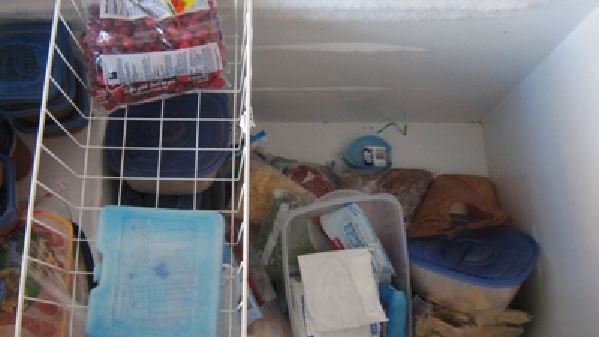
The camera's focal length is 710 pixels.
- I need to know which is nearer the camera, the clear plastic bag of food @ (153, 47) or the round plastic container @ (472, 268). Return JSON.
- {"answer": "clear plastic bag of food"}
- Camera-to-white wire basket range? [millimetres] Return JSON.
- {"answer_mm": 954}
